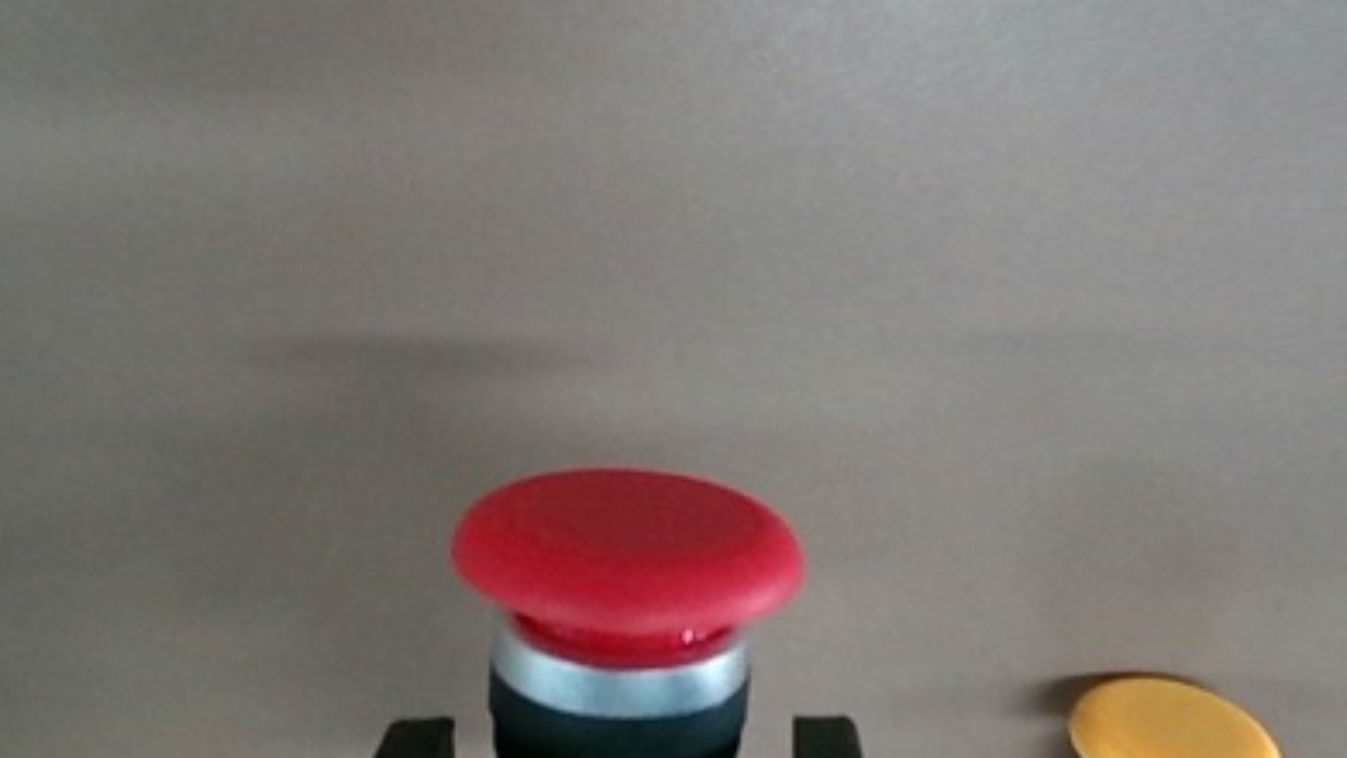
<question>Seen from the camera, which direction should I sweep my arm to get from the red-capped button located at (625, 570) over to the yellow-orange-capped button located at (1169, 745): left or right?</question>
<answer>right</answer>
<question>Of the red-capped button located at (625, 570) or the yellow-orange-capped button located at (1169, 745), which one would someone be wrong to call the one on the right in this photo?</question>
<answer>the red-capped button</answer>
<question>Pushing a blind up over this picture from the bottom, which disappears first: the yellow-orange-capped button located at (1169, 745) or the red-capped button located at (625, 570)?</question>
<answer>the yellow-orange-capped button</answer>
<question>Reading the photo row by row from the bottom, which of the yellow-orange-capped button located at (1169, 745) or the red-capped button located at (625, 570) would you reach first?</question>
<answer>the yellow-orange-capped button</answer>
